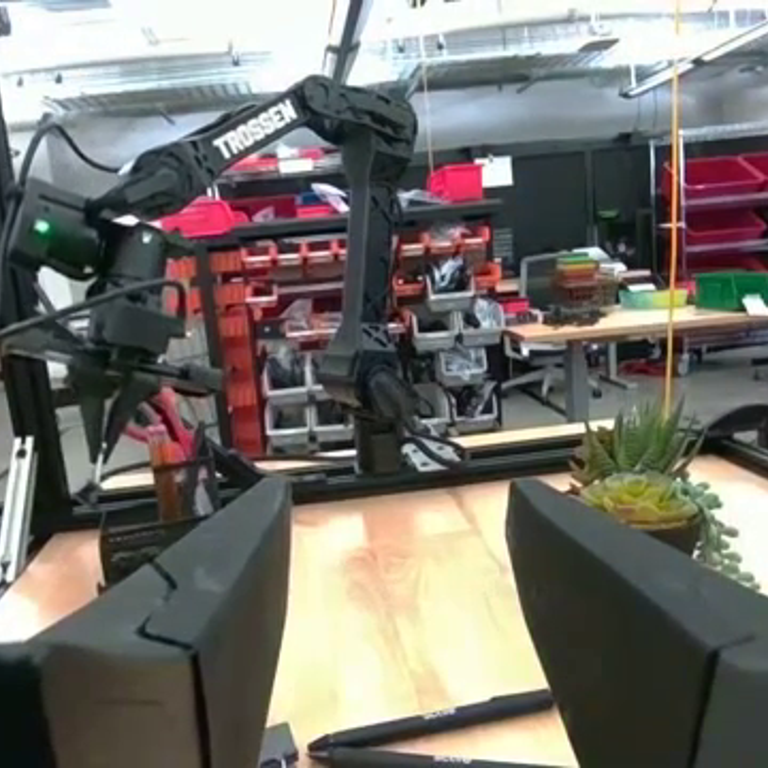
Q: If detections are sorted by top-left-origin y in ascending order, which comes first, the potted plant at <634, 457> or the black pen at <502, 707>?
A: the potted plant
Q: Which side of the black pen at <502, 707>, right or left as the camera sees it, would you poke so that it slides closer to the potted plant at <634, 457>?
A: left
Q: To push the black pen at <502, 707> away from the gripper, which side of it should your hand go on, left or right, as seen from the camera?
A: left
Q: If air were blown at the potted plant at <634, 457> from the photo's middle outward, which way would the potted plant at <634, 457> be pushed, right or left?
A: right
